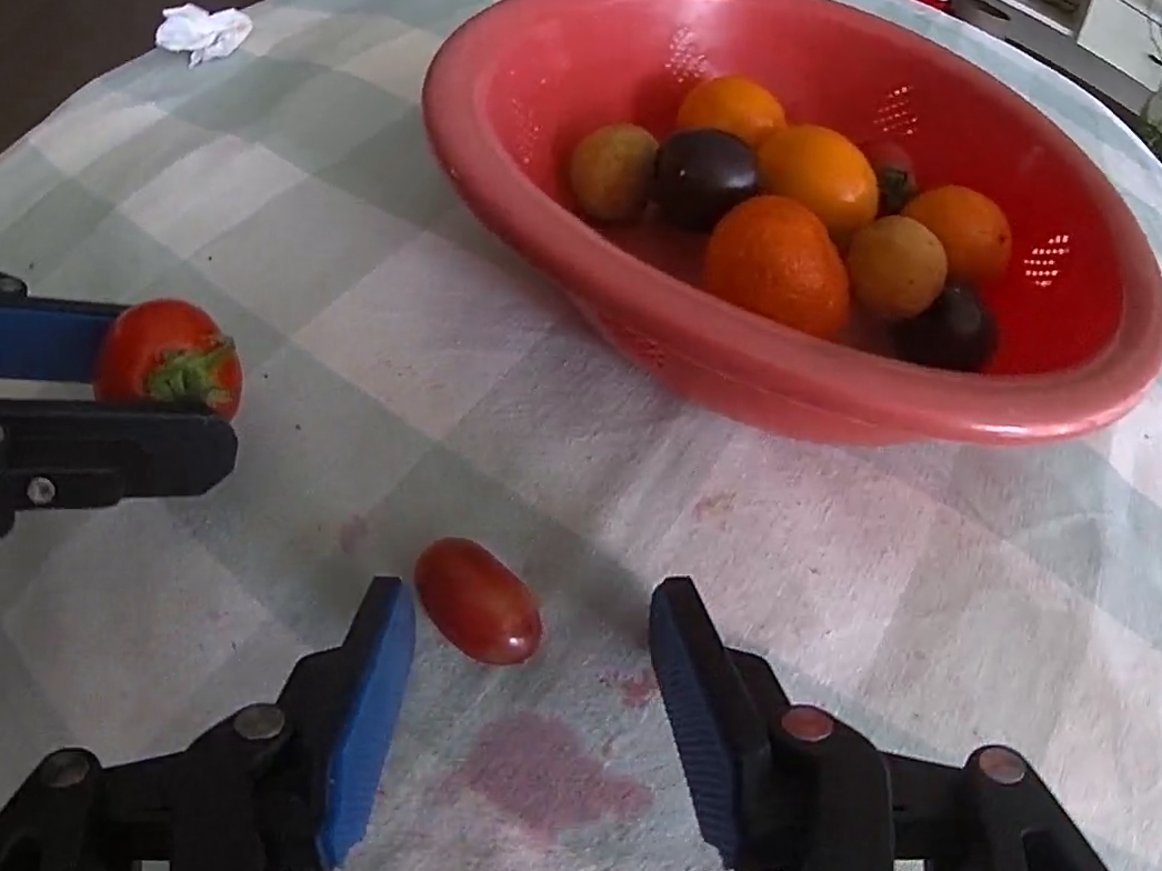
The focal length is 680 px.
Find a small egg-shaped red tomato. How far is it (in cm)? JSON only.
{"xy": [468, 591], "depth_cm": 12.2}
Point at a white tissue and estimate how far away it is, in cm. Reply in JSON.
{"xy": [190, 29], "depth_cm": 26.3}
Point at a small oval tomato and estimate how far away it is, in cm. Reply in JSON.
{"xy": [166, 350], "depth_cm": 11.6}
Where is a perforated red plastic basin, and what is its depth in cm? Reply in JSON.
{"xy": [560, 59], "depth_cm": 18.2}
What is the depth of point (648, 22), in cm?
19.7
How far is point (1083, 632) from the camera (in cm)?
12.2
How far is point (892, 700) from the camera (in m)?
0.120
